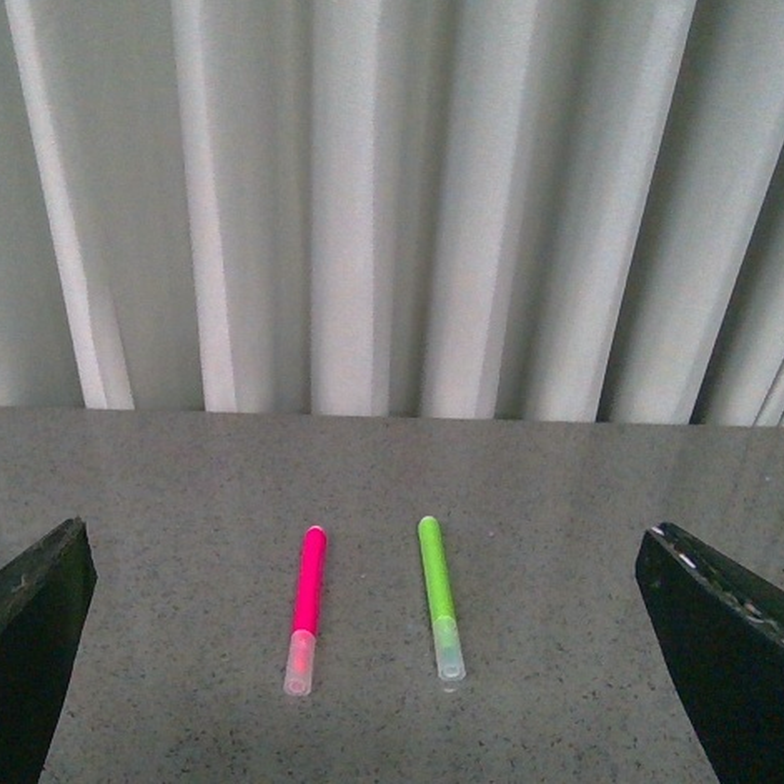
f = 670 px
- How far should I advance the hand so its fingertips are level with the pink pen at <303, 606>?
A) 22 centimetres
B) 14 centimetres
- A
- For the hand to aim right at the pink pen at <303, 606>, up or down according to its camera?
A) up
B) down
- B
